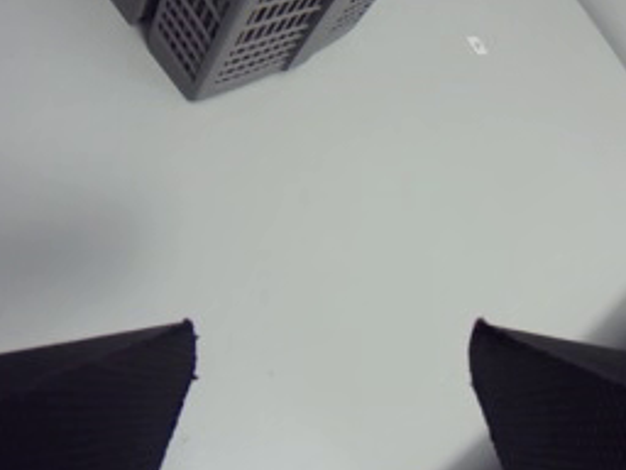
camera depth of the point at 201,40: 258 mm
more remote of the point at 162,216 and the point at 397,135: The point at 397,135
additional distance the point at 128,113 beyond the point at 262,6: 39 mm
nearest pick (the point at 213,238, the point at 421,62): The point at 213,238
